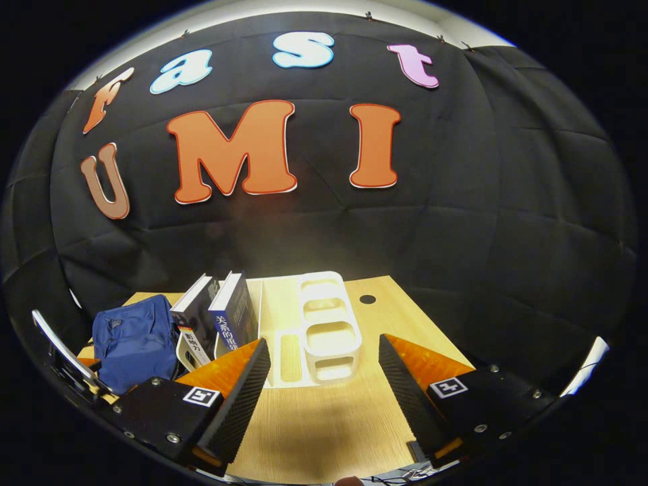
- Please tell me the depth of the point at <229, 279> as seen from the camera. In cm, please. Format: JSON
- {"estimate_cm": 40.2}
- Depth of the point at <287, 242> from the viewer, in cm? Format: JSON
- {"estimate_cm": 68.4}
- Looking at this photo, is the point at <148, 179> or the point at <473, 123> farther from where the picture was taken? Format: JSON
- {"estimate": "point at <473, 123>"}
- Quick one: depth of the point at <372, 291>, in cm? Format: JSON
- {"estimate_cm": 73.6}
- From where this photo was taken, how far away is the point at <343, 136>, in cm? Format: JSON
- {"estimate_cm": 56.5}
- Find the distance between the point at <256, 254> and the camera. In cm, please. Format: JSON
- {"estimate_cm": 68.4}
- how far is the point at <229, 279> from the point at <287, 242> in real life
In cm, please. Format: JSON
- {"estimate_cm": 30.4}
